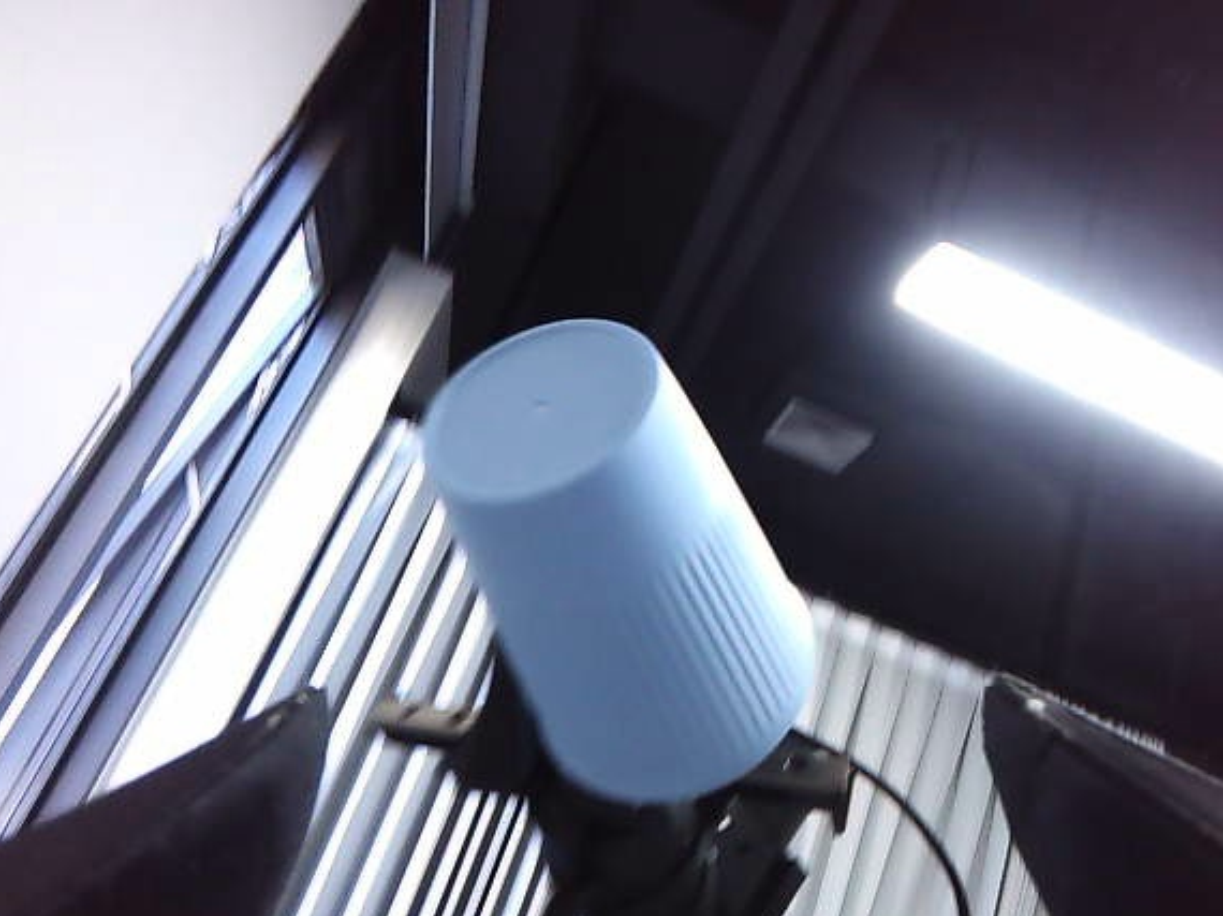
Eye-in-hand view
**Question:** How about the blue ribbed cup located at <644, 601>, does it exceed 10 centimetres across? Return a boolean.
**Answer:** false

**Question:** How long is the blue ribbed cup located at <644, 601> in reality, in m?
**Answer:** approx. 0.129 metres

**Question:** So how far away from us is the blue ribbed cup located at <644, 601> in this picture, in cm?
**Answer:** approx. 23.1 centimetres

